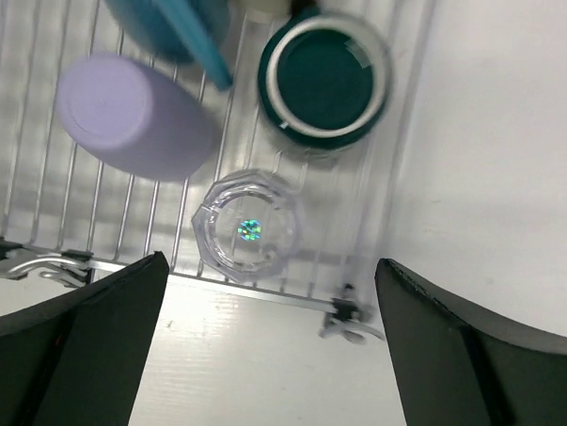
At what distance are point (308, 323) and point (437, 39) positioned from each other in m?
0.299

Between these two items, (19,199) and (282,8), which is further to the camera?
(19,199)

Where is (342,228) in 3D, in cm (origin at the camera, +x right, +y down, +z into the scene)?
(5.7, 1.6, 35.6)

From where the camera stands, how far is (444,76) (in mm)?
349

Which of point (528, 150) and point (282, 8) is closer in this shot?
point (282, 8)

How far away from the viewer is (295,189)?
1.153ft

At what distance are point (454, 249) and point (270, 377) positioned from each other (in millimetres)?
223

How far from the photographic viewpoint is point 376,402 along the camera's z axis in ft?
1.206

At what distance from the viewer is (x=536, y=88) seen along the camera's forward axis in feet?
1.153

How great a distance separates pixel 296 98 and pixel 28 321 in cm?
17.7

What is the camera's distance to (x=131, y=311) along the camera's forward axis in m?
0.116

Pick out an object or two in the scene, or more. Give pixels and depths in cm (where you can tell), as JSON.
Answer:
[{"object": "lavender tumbler", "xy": [137, 116], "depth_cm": 19.6}, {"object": "tan-brown cup", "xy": [263, 1]}]

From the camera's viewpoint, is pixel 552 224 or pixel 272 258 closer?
pixel 272 258

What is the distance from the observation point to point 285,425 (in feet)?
1.204

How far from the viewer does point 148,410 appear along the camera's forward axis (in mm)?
362

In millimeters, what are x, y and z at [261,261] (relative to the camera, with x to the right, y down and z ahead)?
(-13, 30, 223)

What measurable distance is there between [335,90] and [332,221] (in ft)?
0.519

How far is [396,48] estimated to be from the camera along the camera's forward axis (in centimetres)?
34.6
